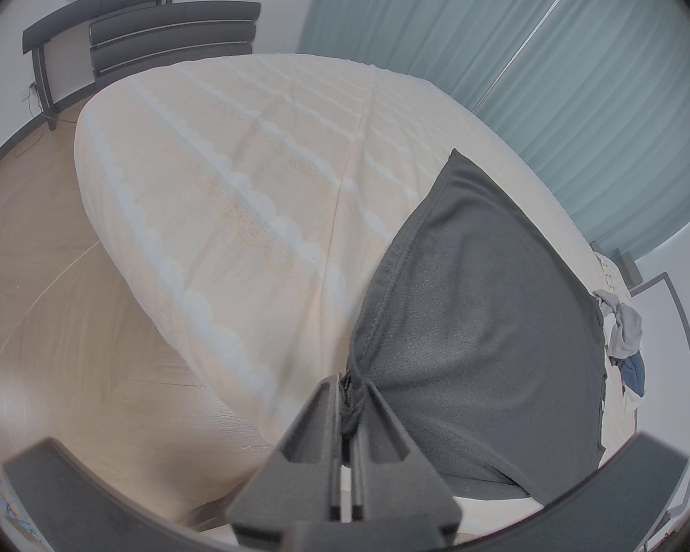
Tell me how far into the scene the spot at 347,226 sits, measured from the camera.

About 161 millimeters.

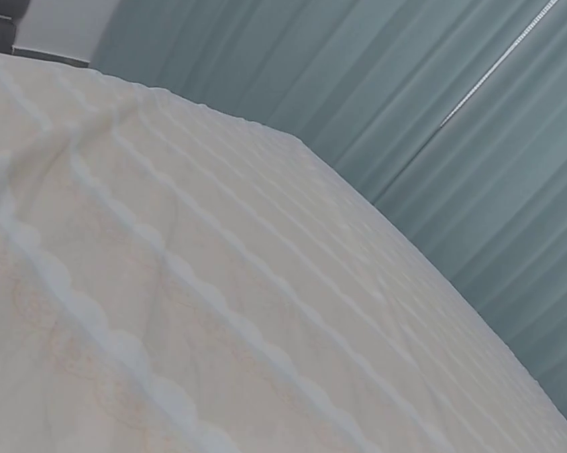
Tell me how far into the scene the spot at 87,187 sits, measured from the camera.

About 215 millimeters.

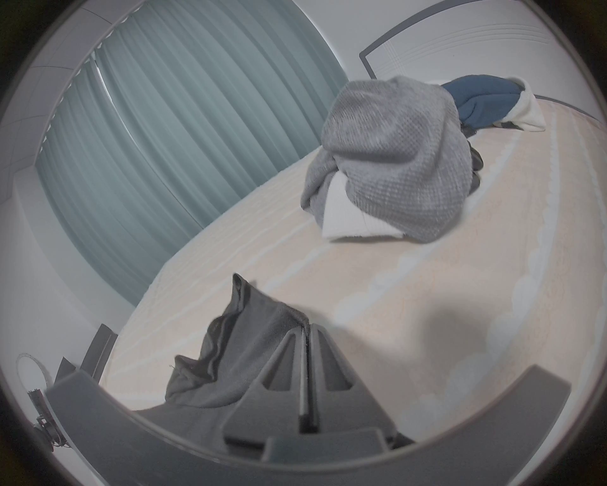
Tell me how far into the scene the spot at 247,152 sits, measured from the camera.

About 1084 millimeters.

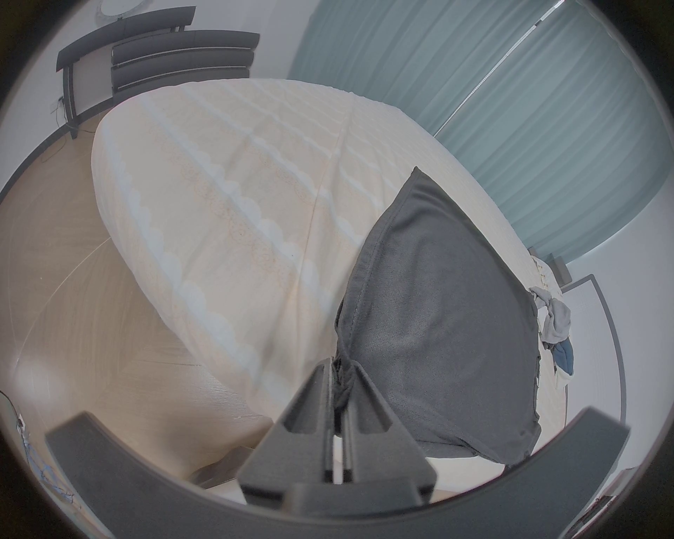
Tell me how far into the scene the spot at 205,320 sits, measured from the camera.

About 101 millimeters.

